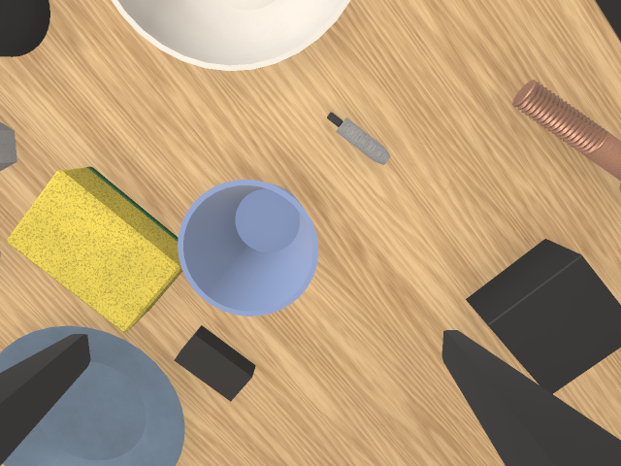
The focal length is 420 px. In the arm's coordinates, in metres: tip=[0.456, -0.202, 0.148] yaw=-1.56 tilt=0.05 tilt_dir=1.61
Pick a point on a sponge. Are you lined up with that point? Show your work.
Sponge: pixel (99, 246)
Spot straight below the gripper: (300, 220)
Error right in the picture ≈ -0.133 m
Error up in the picture ≈ -0.014 m
Picture right, in the arm's axes = (cos(yaw), sin(yaw)) = (cos(-1.56), sin(-1.56)) = (0.011, -1.000)
Picture up, in the arm's axes = (-sin(yaw), cos(yaw)) = (1.000, 0.011)
Move = error right × picture right + error up × picture up = -0.133 × (0.011, -1.000) + (-0.014) × (1.000, 0.011) = (-0.015, 0.133) m
Target = tip + move = (0.456, -0.202) + (-0.015, 0.133) = (0.441, -0.069) m
Length of the move = √((-0.015)² + 0.133²) = 0.134 m
Lined up (within 0.02 m)? 0.134 ≥ 0.02, so no
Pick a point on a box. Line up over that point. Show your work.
Box: pixel (551, 314)
Spot straight below the gripper: (300, 220)
Error right in the picture ≈ 0.165 m
Error up in the picture ≈ -0.055 m
Picture right, in the arm's axes = (cos(yaw), sin(yaw)) = (cos(-1.56), sin(-1.56)) = (0.011, -1.000)
Picture up, in the arm's axes = (-sin(yaw), cos(yaw)) = (1.000, 0.011)
Move = error right × picture right + error up × picture up = 0.165 × (0.011, -1.000) + (-0.055) × (1.000, 0.011) = (-0.053, -0.166) m
Target = tip + move = (0.456, -0.202) + (-0.053, -0.166) = (0.403, -0.368) m
Length of the move = √((-0.053)² + (-0.166)²) = 0.174 m
Lined up before the move (within 0.02 m)? 0.174 ≥ 0.02, so no
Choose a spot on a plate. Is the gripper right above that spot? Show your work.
Plate: pixel (103, 408)
Spot straight below the gripper: (300, 220)
Error right in the picture ≈ -0.165 m
Error up in the picture ≈ -0.161 m
Picture right, in the arm's axes = (cos(yaw), sin(yaw)) = (cos(-1.56), sin(-1.56)) = (0.011, -1.000)
Picture up, in the arm's axes = (-sin(yaw), cos(yaw)) = (1.000, 0.011)
Move = error right × picture right + error up × picture up = -0.165 × (0.011, -1.000) + (-0.161) × (1.000, 0.011) = (-0.163, 0.163) m
Target = tip + move = (0.456, -0.202) + (-0.163, 0.163) = (0.293, -0.039) m
Length of the move = √((-0.163)² + 0.163²) = 0.231 m
Lined up (within 0.02 m)? 0.231 ≥ 0.02, so no
